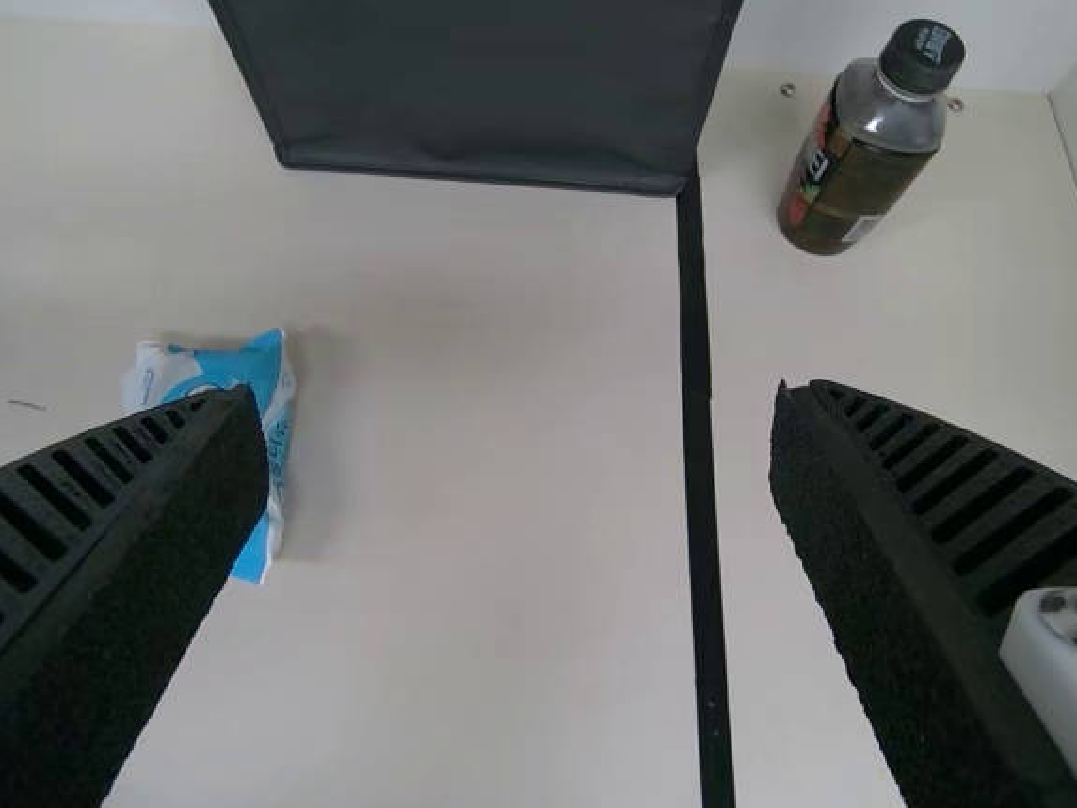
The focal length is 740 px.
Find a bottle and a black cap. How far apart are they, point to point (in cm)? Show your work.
Bottle: at (882, 121), depth: about 42.4 cm
Black cap: at (923, 51), depth: about 39.6 cm
Offset in the image plane: about 3.1 cm
Depth offset = 42.4 - 39.6 = 2.8 cm
Distance = sqrt(offset in the image plane^2 + depth offset^2) = sqrt(3.1^2 + 2.8^2) = 4.2 cm
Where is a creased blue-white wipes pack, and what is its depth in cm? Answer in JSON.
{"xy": [170, 371], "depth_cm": 40.0}
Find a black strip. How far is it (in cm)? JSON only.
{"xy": [690, 211], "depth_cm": 53.9}
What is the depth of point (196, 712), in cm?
37.8
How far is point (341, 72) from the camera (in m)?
0.46
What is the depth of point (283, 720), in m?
0.38
